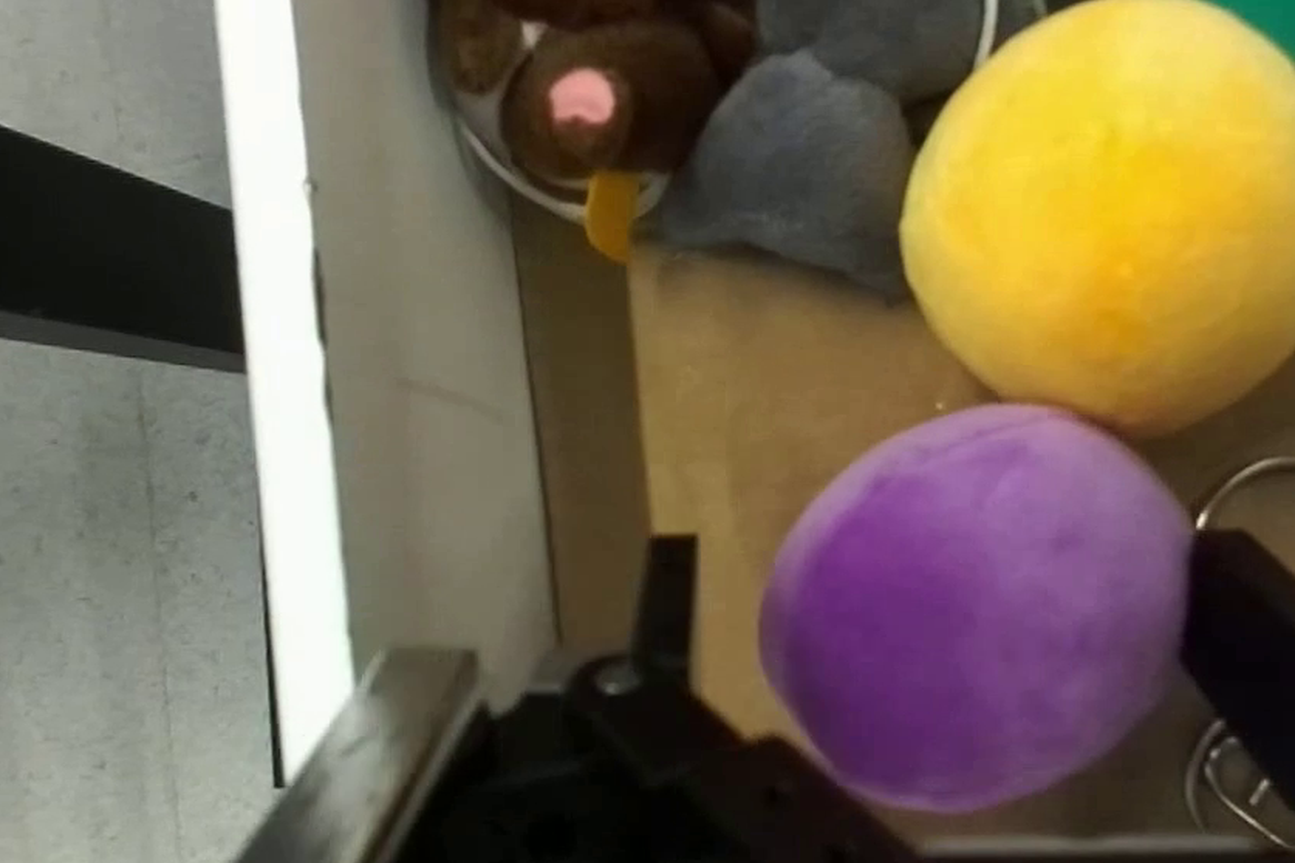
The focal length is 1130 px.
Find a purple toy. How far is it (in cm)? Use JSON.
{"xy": [981, 617], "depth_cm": 15.0}
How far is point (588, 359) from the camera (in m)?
0.220
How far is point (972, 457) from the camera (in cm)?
15.5
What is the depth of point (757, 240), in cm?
20.2
